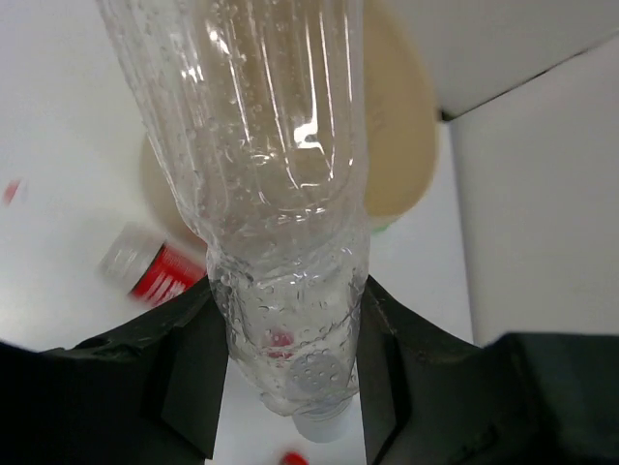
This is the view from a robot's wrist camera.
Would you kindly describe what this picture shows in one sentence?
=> A black gripper holds a clear, ribbed plastic bottle over a white surface, with a blurry round tan object and a clear and red item behind it.
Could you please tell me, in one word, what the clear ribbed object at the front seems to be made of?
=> Plastic
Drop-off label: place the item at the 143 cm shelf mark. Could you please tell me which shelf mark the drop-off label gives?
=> The label gives the 143 cm shelf mark.
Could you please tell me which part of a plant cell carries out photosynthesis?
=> Photosynthesis takes place in the chloroplasts.
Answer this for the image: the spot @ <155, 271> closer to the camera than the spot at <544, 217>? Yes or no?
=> Yes.
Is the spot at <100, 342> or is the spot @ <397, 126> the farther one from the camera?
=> The spot @ <397, 126>.
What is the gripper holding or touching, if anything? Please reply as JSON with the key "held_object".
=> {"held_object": "clear plastic bottle"}
